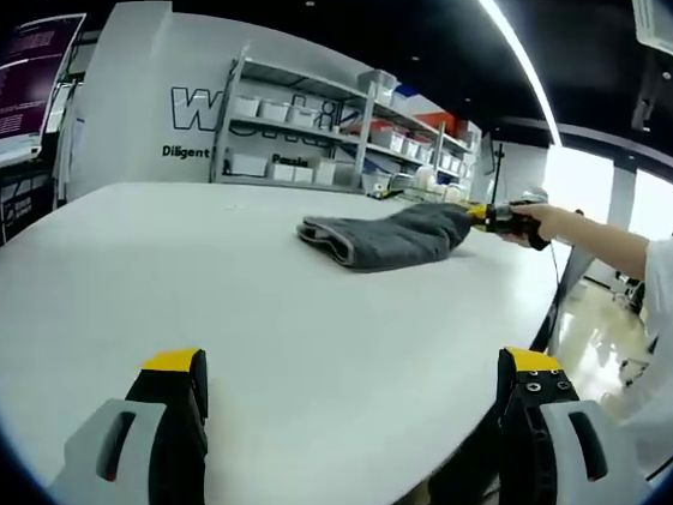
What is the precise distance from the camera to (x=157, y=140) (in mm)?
1925

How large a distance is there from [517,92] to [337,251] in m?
4.794

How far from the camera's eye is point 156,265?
223mm

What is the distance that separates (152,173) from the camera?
2020 mm

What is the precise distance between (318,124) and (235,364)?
3.292 meters

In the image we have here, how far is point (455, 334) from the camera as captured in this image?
196 mm

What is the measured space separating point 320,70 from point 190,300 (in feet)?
11.252

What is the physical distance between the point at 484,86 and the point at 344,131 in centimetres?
259.4

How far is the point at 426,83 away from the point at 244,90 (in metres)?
2.959

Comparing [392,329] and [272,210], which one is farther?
[272,210]

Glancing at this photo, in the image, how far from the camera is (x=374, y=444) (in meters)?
0.094

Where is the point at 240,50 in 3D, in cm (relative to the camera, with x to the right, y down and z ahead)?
(-112.3, -222.5, 202.2)

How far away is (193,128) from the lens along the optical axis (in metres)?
2.120

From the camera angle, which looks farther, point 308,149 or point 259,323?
point 308,149

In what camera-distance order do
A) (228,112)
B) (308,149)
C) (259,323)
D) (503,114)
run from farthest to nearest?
(503,114), (308,149), (228,112), (259,323)

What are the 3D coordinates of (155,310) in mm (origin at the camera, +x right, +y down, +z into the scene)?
(-141, 46, 157)

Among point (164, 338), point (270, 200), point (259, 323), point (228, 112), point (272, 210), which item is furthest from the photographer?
point (228, 112)

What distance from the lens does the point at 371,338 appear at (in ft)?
0.592

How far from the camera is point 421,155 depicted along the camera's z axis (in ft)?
11.276

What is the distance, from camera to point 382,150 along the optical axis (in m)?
2.960

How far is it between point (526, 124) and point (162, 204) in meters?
6.394

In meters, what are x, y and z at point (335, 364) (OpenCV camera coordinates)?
(-0.001, 0.071, 0.150)

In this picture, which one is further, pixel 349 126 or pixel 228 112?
pixel 349 126
